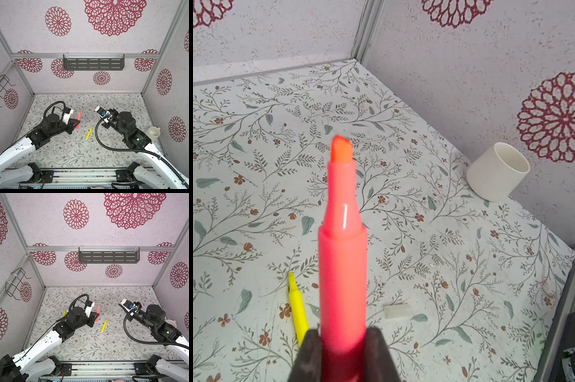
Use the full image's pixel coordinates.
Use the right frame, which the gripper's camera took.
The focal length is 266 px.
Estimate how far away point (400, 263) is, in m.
0.417
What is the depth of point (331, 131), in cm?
55.7
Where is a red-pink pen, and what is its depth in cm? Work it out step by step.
Position in the image: (343, 244)
Edges: (319, 283), (367, 283)
Apparent span = 367 − 319 = 48 px
Physical span ≈ 1.5 cm
Distance from the camera = focal length × physical span / apparent span = 266 × 1.5 / 48 = 8.3 cm
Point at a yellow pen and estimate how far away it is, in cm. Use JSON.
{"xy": [296, 310], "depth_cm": 32.2}
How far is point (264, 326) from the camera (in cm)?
31.2
